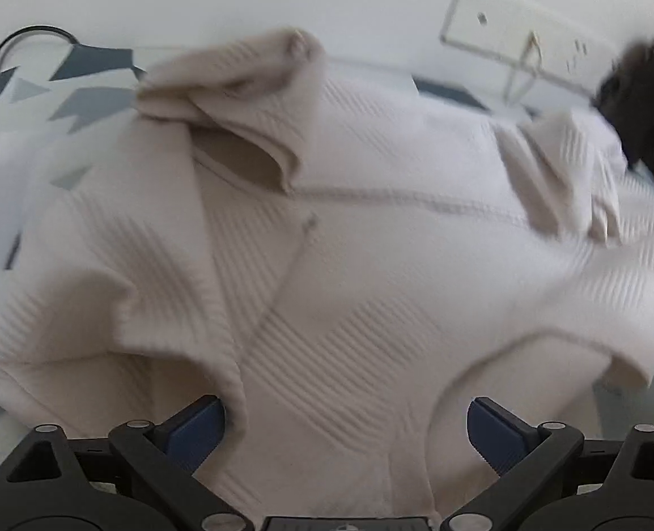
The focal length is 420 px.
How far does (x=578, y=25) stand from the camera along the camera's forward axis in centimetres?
44.9

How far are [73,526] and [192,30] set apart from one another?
52.6 centimetres

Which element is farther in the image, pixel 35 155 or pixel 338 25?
pixel 338 25

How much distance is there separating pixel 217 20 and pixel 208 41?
30mm

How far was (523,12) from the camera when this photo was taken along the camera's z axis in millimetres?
442

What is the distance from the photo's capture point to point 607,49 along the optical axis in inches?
18.53

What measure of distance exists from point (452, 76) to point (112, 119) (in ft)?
1.401

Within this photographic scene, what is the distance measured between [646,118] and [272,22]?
0.546 meters

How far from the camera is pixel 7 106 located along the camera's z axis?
0.339 meters

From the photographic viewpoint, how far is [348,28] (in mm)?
463

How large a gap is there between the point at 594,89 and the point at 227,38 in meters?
0.540

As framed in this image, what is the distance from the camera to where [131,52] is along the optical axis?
16.91 inches

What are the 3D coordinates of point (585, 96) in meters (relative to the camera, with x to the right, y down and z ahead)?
(0.401, -0.276, 0.538)

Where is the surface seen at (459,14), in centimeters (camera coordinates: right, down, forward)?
(16.4, -32.4, 45.0)

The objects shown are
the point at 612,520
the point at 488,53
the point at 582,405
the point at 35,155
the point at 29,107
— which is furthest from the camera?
the point at 488,53

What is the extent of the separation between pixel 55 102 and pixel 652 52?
767mm

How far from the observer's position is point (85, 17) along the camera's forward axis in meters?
0.394

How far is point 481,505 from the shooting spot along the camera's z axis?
60 millimetres

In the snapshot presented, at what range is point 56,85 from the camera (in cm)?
37.0

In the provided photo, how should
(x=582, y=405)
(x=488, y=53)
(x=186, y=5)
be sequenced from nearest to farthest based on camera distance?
(x=582, y=405) → (x=186, y=5) → (x=488, y=53)

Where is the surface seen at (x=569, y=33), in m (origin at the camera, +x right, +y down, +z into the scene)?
(0.335, -0.338, 0.458)

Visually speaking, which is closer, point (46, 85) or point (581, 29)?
point (46, 85)
